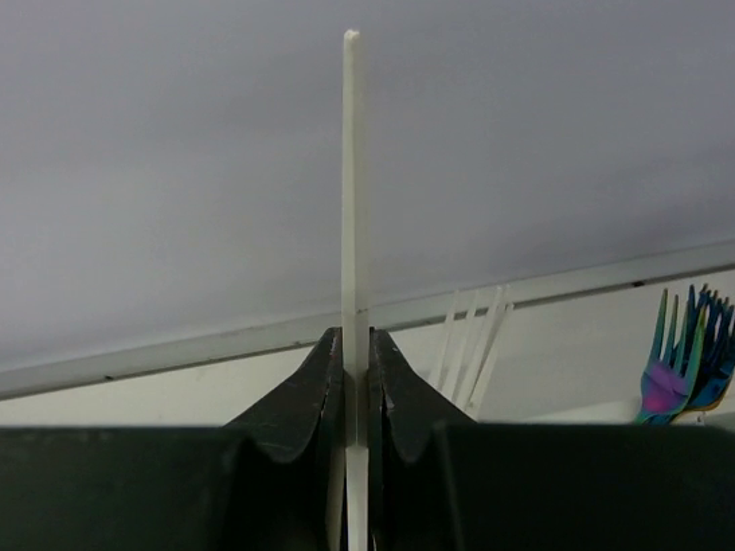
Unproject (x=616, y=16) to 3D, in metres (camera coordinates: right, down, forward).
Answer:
(0.125, -0.130, 0.265)

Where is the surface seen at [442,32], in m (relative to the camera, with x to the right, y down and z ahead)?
(0.038, -0.122, 0.263)

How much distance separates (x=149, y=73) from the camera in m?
0.27

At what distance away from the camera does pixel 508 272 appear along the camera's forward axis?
1.484 ft

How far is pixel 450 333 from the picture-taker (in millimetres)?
440

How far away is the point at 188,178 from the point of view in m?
0.33

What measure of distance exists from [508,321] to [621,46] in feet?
0.73

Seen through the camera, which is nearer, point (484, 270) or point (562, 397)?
point (562, 397)

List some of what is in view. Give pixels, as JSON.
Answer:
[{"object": "white chopstick", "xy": [351, 148]}]

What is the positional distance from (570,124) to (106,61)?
0.26 metres

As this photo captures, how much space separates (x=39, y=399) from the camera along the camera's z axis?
47.8cm

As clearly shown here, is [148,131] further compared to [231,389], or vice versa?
[231,389]

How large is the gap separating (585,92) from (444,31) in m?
0.10

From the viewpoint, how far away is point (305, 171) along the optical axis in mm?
334

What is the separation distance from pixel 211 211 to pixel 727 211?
39.0 centimetres

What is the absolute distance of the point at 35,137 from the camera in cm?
29.0

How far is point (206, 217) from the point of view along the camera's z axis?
1.182 feet

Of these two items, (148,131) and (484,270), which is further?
(484,270)
